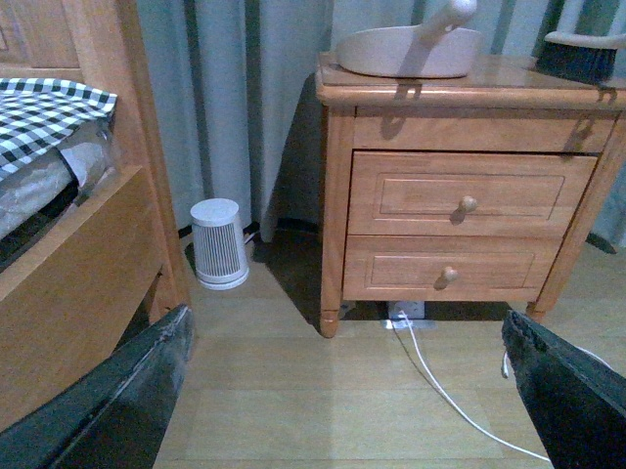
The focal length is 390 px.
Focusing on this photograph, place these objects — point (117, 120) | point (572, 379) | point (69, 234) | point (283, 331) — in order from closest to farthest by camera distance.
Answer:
point (572, 379) < point (69, 234) < point (117, 120) < point (283, 331)

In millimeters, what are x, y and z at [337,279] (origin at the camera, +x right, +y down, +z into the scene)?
(47, 75, 731)

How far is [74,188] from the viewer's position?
1.439ft

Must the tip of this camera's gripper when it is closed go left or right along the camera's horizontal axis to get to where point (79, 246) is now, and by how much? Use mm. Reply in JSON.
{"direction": "left", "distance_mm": 244}

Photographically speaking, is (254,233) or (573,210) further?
(254,233)

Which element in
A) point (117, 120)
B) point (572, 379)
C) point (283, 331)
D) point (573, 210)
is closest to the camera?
point (572, 379)

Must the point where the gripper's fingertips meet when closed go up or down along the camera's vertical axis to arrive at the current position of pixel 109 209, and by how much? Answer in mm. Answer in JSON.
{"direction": "up", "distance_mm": 57}

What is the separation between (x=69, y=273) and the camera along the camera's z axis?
0.37 metres

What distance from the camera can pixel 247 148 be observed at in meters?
1.00

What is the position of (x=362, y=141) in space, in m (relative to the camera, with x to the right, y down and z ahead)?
(0.075, -0.149, 0.589)

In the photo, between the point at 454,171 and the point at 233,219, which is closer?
the point at 454,171

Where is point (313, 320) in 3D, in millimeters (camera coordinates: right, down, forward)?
(2, 180, 869)

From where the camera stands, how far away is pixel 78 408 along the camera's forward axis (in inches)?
2.56

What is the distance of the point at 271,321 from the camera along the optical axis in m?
0.87

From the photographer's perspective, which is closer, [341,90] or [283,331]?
[341,90]

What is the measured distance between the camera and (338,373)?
2.455 ft

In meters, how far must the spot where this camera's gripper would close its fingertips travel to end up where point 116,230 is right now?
0.44

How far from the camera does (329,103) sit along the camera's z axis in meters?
0.55

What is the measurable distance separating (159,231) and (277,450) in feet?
1.29

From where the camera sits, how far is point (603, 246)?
1125 millimetres

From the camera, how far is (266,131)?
94.0 cm

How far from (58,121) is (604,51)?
740 mm

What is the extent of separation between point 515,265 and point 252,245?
0.68 meters

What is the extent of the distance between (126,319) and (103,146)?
21.7 centimetres

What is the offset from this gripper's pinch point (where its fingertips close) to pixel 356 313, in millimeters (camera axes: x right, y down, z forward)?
(91, 145, 787)

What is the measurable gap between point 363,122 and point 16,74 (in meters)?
0.47

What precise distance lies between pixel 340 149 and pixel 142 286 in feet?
1.14
